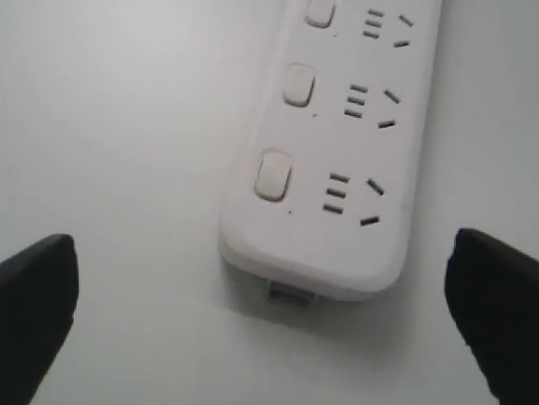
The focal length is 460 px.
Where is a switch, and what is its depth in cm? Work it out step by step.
Location: (273, 176)
Edges: (267, 199), (279, 152)
Size in the image = √((279 − 267)² + (199 − 152)²) = 49 px
Actual size ≈ 1.9 cm
Distance = focal length × actual size / size in the image = 460 × 1.9 / 49 = 17.8 cm
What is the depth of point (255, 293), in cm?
18.3
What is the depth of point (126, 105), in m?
0.214
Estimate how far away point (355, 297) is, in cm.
16.1
